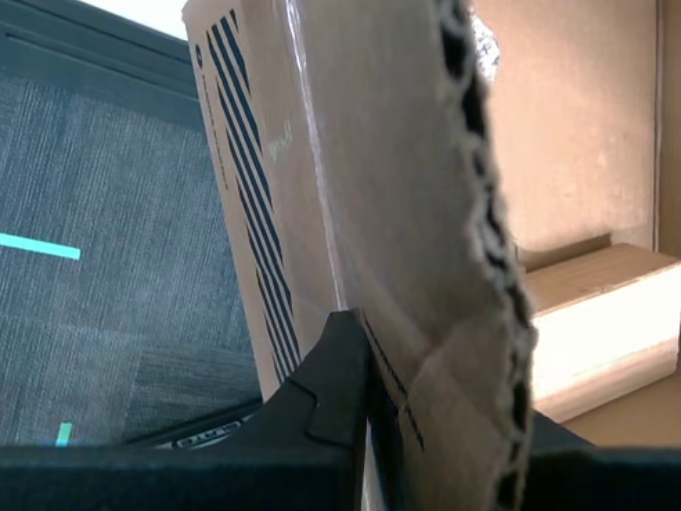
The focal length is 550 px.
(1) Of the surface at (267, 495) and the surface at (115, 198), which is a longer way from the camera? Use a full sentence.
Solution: Between the surface at (267, 495) and the surface at (115, 198), the more distant from the lens is the surface at (115, 198).
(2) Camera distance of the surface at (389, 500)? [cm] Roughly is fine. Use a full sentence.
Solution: The camera sees the surface at (389, 500) at a depth of 9 centimeters.
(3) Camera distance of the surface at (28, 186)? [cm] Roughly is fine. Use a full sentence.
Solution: From the lens, the surface at (28, 186) is about 81 centimeters away.
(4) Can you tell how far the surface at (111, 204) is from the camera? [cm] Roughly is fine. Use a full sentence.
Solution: The camera is separated from the surface at (111, 204) by 87 centimeters.
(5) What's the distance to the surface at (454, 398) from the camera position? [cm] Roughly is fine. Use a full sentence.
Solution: Measured from the camera, the surface at (454, 398) is 6 centimeters away.
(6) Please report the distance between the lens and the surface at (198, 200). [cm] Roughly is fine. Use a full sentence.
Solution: The z-distance from the camera to the surface at (198, 200) is 95 centimeters.
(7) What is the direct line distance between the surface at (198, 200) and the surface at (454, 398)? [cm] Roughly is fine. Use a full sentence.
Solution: The distance from the surface at (198, 200) to the surface at (454, 398) is 93 centimeters.
